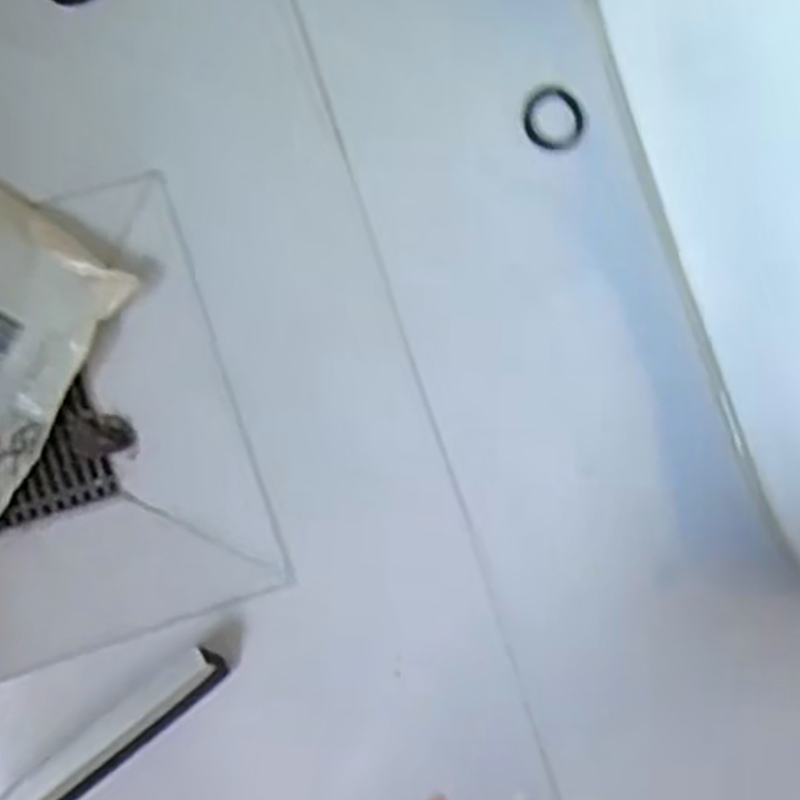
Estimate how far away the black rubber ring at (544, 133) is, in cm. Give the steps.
Opposite edges: (553, 84), (553, 152)
Physical span ≈ 4.4 cm
Span in pixels = 152 − 84 = 68 px
Focal length ≈ 1020 px
Distance = focal length × physical span ÷ span in pixels = 1020 × 4.4 ÷ 68 = 66.0 cm
